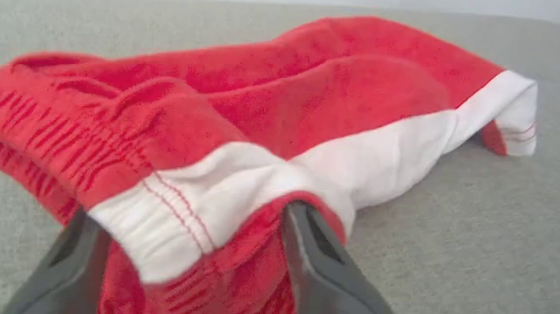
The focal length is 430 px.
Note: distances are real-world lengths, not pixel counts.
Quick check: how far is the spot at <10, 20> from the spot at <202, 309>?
~11.1 in

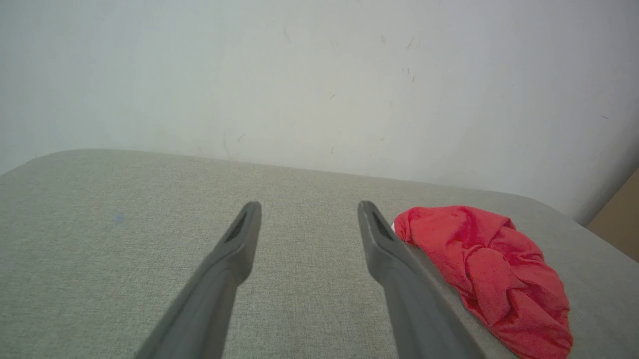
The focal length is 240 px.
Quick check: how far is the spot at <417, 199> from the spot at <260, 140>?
~15.3 in

